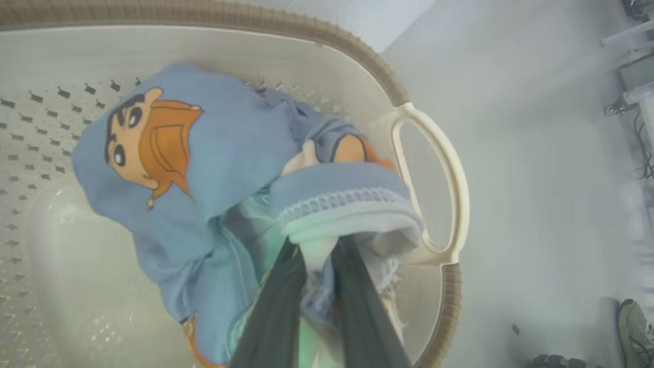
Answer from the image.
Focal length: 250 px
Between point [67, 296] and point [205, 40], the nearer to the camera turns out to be point [205, 40].
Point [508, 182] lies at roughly 47.9 centimeters from the camera.
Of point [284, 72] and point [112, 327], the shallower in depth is point [284, 72].
